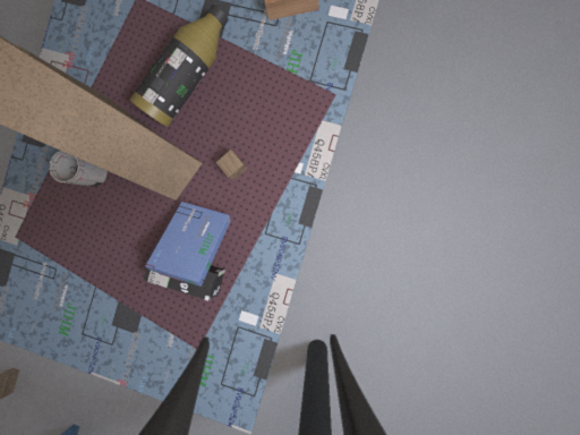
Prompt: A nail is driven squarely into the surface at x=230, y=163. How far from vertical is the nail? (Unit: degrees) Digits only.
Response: 0

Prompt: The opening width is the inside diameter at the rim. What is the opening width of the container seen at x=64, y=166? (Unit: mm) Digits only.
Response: 44

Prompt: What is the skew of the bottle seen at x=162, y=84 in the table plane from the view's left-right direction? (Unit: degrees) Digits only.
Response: 53

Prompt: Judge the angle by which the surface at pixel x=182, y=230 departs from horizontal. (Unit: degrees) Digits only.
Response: 30

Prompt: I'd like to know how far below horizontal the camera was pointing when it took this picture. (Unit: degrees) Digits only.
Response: 84

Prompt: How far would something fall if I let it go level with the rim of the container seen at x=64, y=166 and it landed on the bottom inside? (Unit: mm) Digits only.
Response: 58

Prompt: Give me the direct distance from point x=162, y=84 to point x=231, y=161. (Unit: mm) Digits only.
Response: 143

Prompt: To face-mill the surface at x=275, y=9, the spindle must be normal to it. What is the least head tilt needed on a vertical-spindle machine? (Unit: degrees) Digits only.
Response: 90

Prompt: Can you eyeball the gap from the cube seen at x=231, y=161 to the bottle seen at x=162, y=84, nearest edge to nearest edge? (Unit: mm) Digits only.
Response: 99

